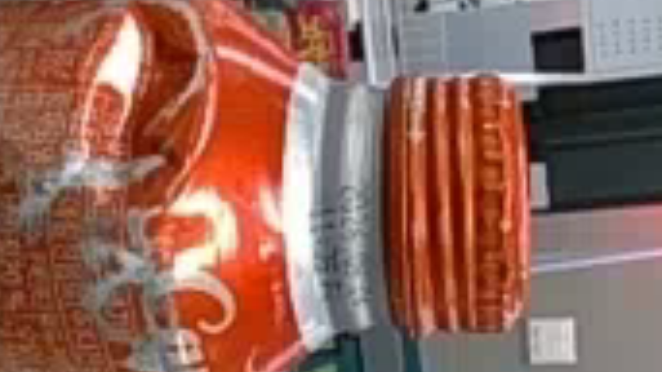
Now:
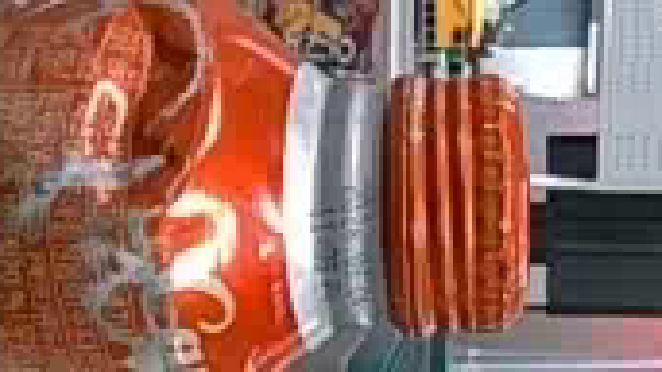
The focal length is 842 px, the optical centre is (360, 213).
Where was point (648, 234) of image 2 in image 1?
[640, 119]
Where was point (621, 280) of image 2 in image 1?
[619, 169]
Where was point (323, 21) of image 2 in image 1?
out of view
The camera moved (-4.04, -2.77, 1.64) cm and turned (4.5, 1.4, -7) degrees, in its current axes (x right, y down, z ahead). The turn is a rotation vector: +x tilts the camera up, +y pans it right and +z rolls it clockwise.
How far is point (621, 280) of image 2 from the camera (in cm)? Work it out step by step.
Match in image 1: (619, 169)
Lens distortion: small
Without the rotation = (619, 169) rotated by (-4.5, -1.4, 7) degrees = (596, 266)
Parallax in x = 596 - 621 = -25 px
Pixels from centre = 596 - 360 = 236 px
Depth = (focal length * move right - pixels from centre * move ahead) / parallax = (842 * (-4.04) - 236 * 1.64) / (-25) = (-3401.68 - 387.04) / (-25) = -3788.72 / (-25) = 151.5 cm
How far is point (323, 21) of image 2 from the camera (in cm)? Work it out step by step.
Match in image 1: out of view, so can't triangulate
Estimated depth ≈ 149.7 cm
